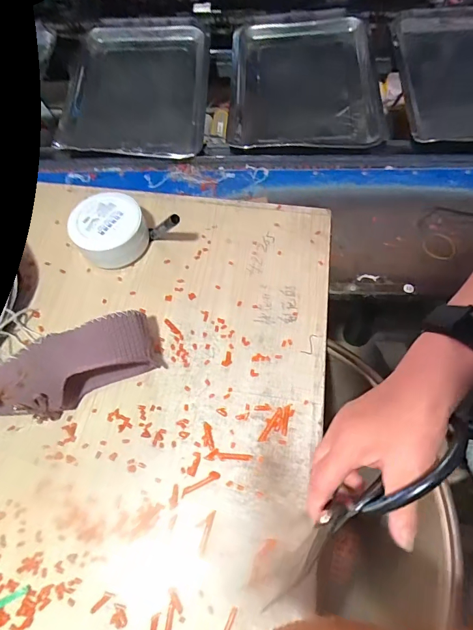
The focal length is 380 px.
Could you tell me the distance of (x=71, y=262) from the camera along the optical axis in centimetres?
57.2

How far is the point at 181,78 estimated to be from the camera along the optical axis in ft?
2.70

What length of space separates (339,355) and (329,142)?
366 mm

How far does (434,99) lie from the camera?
1018 mm

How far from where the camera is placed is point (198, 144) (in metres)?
0.68

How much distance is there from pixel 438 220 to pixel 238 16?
25.98 inches

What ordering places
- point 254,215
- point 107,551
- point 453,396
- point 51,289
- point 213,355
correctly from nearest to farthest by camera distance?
point 453,396 → point 107,551 → point 213,355 → point 51,289 → point 254,215

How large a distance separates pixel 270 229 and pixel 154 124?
406 mm

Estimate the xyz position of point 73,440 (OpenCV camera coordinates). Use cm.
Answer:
(-19.5, 15.2, 45.7)

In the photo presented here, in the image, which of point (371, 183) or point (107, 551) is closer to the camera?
point (107, 551)

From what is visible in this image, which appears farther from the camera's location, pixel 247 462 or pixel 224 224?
pixel 224 224

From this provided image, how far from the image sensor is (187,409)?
473 millimetres

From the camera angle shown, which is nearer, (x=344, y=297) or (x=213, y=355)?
(x=213, y=355)

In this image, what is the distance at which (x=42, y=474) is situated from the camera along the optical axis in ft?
1.45

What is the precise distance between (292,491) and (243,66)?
844mm

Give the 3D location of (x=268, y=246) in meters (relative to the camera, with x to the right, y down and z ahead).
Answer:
(0.049, -0.105, 0.580)

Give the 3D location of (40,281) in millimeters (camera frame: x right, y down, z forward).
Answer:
(-287, -49, 557)

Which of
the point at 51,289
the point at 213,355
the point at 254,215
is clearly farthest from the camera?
the point at 254,215

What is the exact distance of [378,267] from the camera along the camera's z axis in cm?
58.5

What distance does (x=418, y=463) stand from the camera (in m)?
0.26

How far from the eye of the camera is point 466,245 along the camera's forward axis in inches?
23.04

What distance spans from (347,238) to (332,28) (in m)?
0.54

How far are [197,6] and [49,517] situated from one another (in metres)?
1.15
